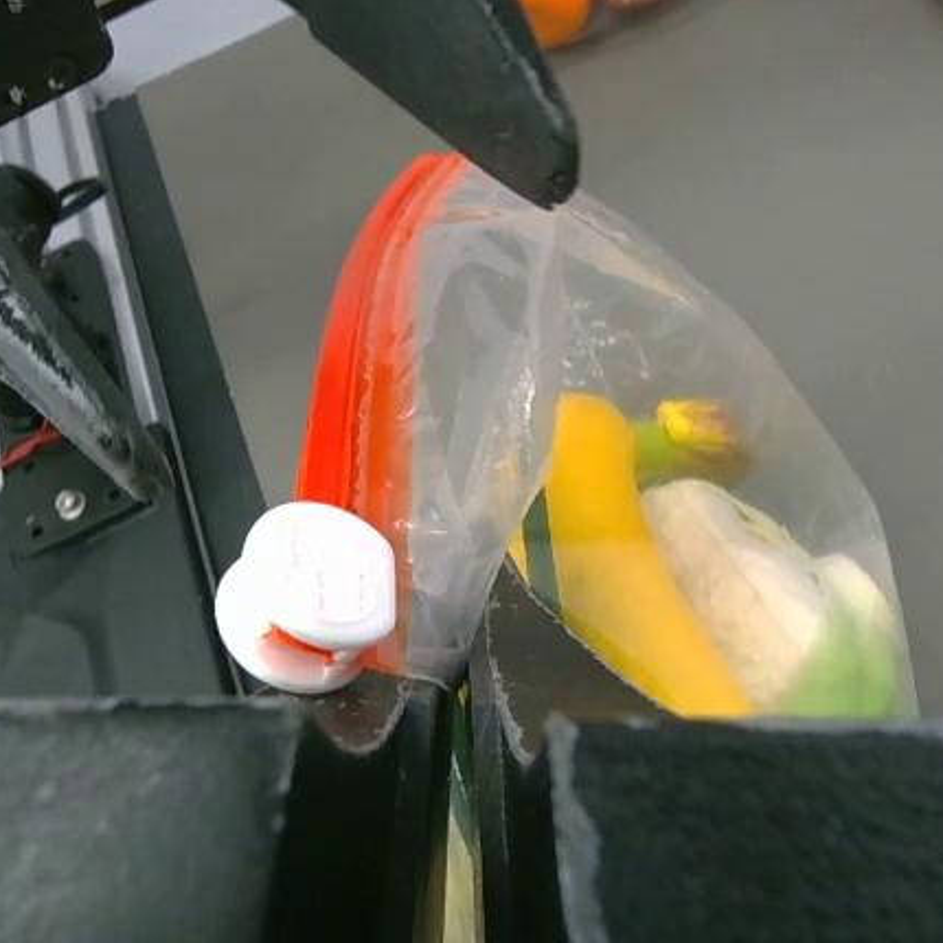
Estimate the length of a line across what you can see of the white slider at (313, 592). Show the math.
True span ≈ 1.8 cm
Edges: (262, 680), (358, 517)
Span in pixels = √((358 − 262)² + (680 − 517)²) = 189 px
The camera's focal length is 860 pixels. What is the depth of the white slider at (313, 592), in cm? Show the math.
Depth = focal length × true span ÷ span in pixels = 860 × 1.8 ÷ 189 = 8.2 cm
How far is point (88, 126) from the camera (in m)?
0.585
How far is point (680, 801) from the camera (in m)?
0.032
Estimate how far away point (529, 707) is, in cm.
7.4
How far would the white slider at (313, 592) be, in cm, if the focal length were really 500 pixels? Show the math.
Depth = focal length × true span ÷ span in pixels = 500 × 1.8 ÷ 189 = 4.8 cm
